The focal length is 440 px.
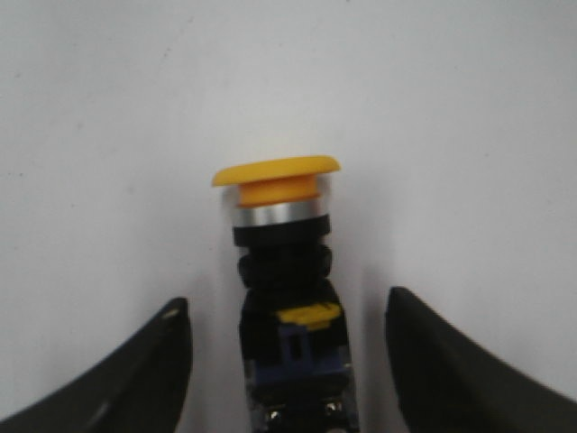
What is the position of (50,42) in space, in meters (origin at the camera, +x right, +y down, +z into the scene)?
(-0.077, -0.053, 0.146)

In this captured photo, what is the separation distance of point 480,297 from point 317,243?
0.238ft

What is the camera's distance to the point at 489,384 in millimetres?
75

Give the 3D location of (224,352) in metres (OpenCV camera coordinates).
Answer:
(-0.021, 0.050, 0.152)

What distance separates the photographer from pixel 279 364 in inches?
4.33

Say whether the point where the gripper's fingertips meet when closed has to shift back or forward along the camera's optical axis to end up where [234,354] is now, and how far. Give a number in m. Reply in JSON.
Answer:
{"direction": "forward", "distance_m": 0.036}

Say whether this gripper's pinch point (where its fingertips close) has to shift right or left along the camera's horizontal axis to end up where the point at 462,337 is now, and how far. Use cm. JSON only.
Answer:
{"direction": "right", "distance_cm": 3.2}

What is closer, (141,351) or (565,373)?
(141,351)

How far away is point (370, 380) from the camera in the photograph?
15.4 centimetres

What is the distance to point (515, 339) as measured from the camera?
0.155 meters

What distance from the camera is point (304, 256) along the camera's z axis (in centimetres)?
11.3

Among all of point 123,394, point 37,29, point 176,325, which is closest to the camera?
point 123,394

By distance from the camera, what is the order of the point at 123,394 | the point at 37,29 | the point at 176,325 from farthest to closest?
the point at 37,29 > the point at 176,325 > the point at 123,394

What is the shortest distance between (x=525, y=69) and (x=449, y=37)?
28 millimetres

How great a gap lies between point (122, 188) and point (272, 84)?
0.061 metres

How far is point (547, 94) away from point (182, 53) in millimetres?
123

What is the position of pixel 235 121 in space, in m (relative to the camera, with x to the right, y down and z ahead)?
(-0.017, -0.028, 0.149)

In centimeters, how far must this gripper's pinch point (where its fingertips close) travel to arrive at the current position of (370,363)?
5.1

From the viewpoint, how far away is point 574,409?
66 millimetres

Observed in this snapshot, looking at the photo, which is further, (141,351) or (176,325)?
(176,325)

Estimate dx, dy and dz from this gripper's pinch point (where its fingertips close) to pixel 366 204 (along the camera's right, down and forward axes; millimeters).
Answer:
(25, -33, 35)

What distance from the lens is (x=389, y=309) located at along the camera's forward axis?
0.416 feet

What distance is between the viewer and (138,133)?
14.8 centimetres

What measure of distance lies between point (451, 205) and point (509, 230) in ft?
0.072

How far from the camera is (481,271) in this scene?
15.4 cm
